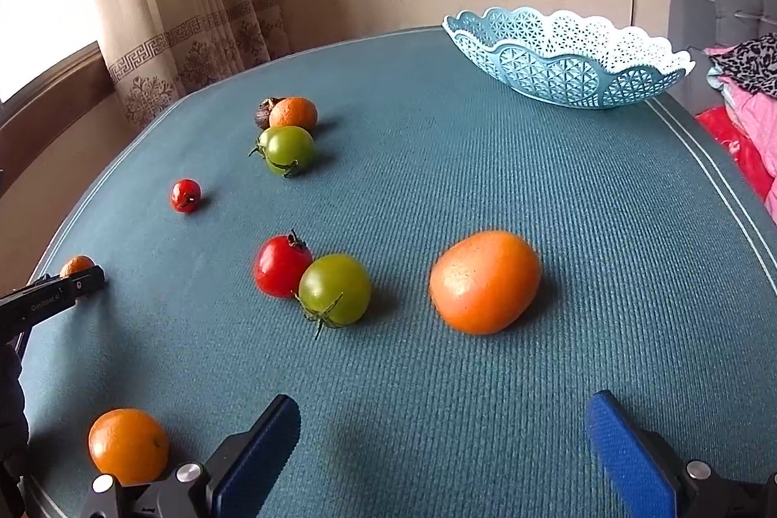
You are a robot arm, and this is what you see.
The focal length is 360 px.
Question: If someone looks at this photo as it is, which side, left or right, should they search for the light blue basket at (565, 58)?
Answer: right

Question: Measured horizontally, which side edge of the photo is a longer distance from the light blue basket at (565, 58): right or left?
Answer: left

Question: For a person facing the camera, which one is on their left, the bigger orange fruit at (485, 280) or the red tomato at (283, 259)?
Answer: the bigger orange fruit

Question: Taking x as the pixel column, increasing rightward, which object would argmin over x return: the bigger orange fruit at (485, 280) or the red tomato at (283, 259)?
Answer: the red tomato

